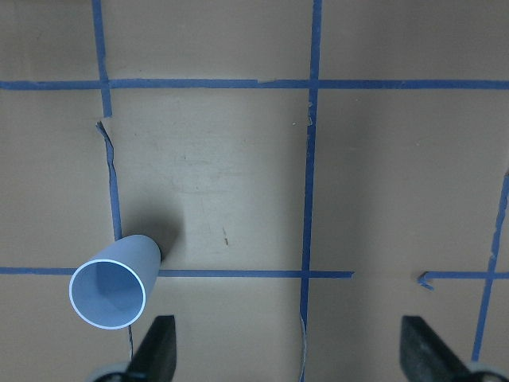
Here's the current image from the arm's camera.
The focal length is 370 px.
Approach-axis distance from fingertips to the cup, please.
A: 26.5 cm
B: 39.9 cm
A: 26.5 cm
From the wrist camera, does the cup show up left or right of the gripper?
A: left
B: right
A: left
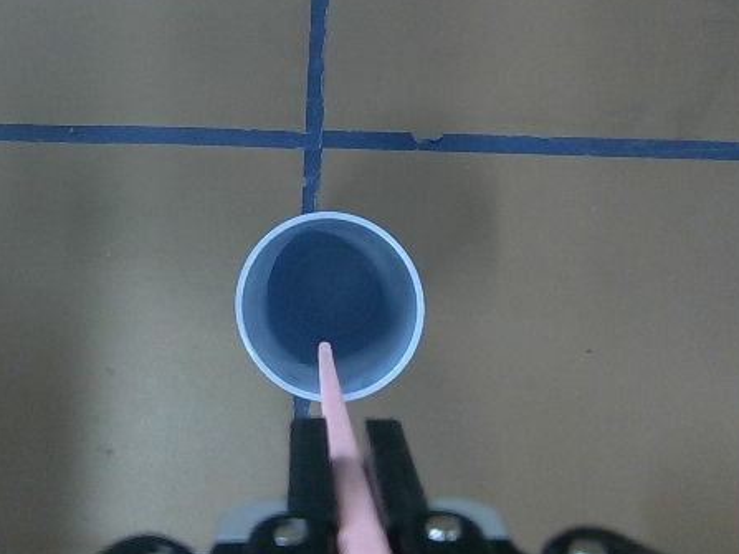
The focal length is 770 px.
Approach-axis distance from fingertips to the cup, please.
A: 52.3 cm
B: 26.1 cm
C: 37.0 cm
B: 26.1 cm
